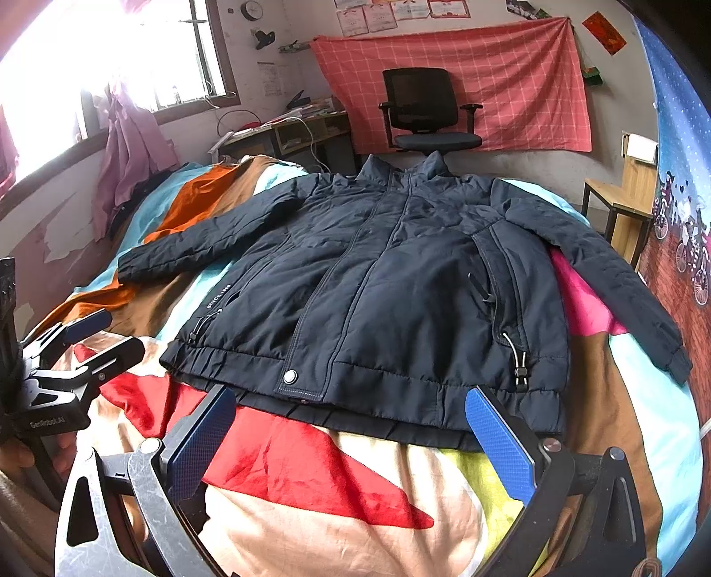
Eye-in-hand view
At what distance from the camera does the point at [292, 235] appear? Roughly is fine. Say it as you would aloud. eighteen inches
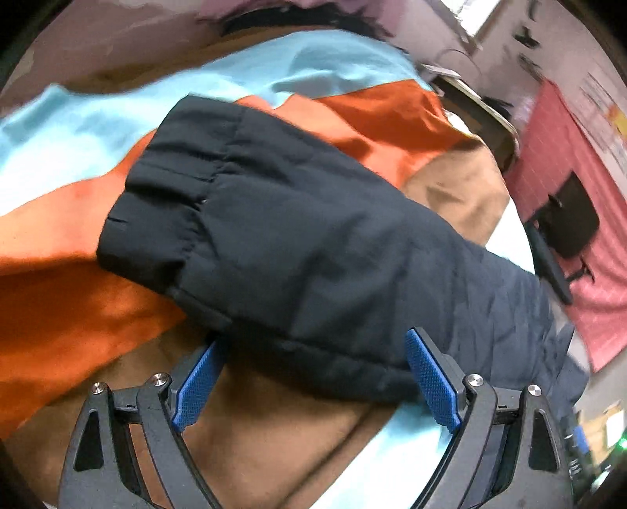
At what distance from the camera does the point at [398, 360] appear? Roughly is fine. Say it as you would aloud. five inches
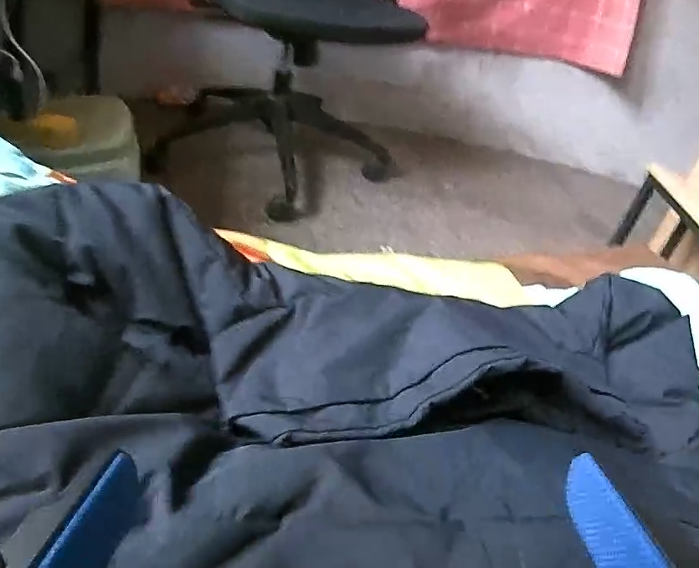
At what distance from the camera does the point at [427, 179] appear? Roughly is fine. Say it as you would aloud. sixty-one inches
